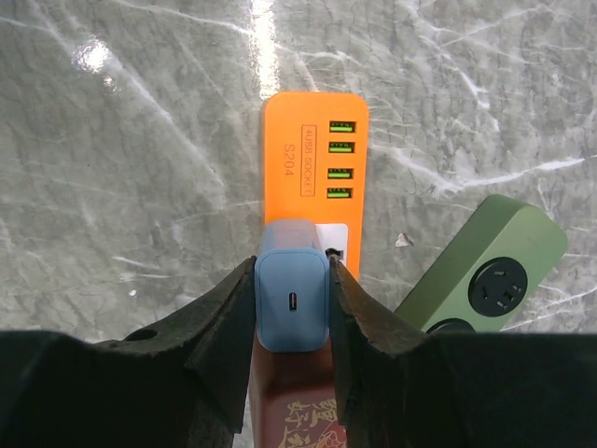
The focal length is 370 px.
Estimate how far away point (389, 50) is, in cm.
19.5
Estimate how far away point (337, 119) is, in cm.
16.8
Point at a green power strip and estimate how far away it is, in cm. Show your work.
Location: (508, 246)
Edges: (448, 246), (520, 303)
Span in the image = √((520 - 448)² + (303 - 246)²) = 92 px
Physical span ≈ 5.1 cm
Distance = focal length · physical span / span in the image = 370 · 5.1 / 92 = 20.5 cm
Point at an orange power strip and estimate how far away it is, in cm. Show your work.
Location: (315, 131)
Edges: (264, 181), (364, 186)
Span in the image = √((364 - 264)² + (186 - 181)²) = 100 px
Physical span ≈ 4.8 cm
Distance = focal length · physical span / span in the image = 370 · 4.8 / 100 = 17.8 cm
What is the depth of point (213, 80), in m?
0.18
